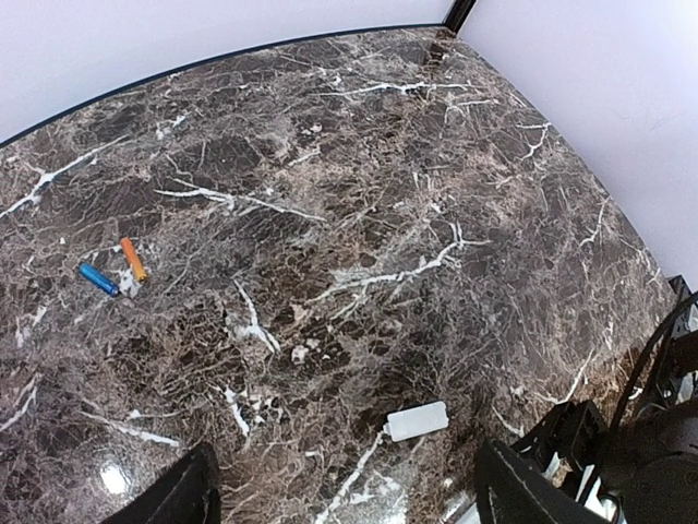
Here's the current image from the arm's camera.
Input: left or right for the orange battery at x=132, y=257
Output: That's left.
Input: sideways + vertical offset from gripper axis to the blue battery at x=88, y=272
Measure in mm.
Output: The sideways and vertical offset from the gripper's axis to the blue battery at x=88, y=272 is 218 millimeters left and 30 millimeters down.
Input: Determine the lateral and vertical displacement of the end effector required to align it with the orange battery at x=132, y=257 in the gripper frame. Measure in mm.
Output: The gripper should go 182 millimeters left and 25 millimeters down.
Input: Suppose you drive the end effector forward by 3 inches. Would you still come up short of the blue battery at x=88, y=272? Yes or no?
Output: yes
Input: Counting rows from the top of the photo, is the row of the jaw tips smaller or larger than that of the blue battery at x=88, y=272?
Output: The row number is larger for the jaw tips.
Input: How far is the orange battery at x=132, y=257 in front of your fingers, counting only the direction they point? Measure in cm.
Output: Estimated 20.2 centimeters.
